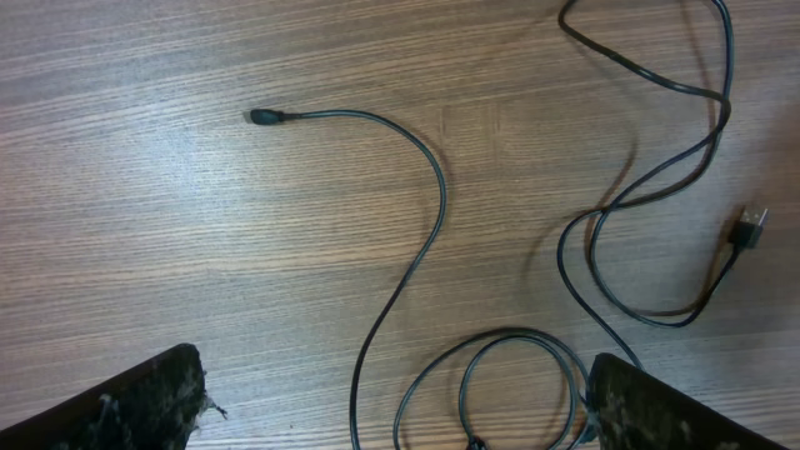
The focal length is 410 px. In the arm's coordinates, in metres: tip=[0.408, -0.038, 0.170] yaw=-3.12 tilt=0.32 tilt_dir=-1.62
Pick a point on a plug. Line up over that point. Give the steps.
Plug: pixel (748, 226)
Spot straight below the gripper: (393, 239)
Error right in the image ≈ 0.246 m
Error up in the image ≈ 0.012 m
Image right, in the arm's axes = (cos(yaw), sin(yaw)) = (cos(-3.12), sin(-3.12)) = (-1.000, -0.022)
Image up, in the arm's axes = (-sin(yaw), cos(yaw)) = (0.022, -1.000)
Move = error right × image right + error up × image up = 0.246 × (-1.000, -0.022) + 0.012 × (0.022, -1.000) = (-0.246, -0.017) m
Target = tip + move = (0.408, -0.038) + (-0.246, -0.017) = (0.162, -0.055) m
Length of the move = √((-0.246)² + (-0.017)²) = 0.247 m
Lined up to begin with (within 0.02 m)? 0.247 ≥ 0.02, so no
